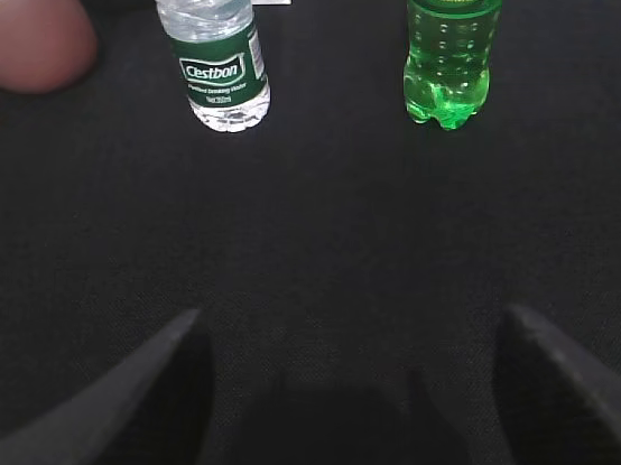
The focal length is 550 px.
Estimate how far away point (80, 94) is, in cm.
42.8
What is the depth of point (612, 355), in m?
0.287
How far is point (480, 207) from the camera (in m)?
0.346
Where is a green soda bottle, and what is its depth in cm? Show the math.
Location: (452, 19)
Opposite edges: (409, 54), (487, 58)
Size in the image = sqrt((487 - 409)^2 + (58 - 54)^2) = 78 px
Physical size ≈ 5.0 cm
Depth = focal length * physical size / size in the image = 550 * 5.0 / 78 = 35.3 cm
